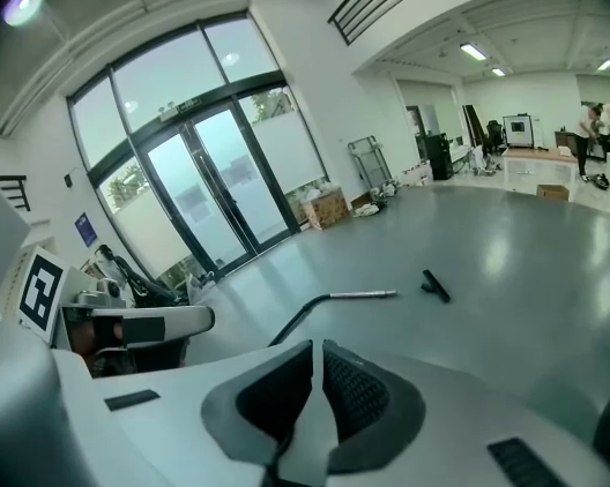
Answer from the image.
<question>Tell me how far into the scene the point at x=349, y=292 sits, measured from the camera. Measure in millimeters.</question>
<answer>About 1257 millimeters</answer>
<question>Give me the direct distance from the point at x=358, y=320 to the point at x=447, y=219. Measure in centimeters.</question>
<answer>About 145.2 centimeters</answer>
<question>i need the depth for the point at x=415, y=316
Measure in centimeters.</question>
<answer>About 83.0 centimeters</answer>
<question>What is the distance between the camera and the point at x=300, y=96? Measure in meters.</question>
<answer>About 2.350 meters</answer>
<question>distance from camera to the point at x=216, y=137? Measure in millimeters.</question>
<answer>About 2300 millimeters</answer>
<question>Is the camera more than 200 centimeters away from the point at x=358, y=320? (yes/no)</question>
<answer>No</answer>
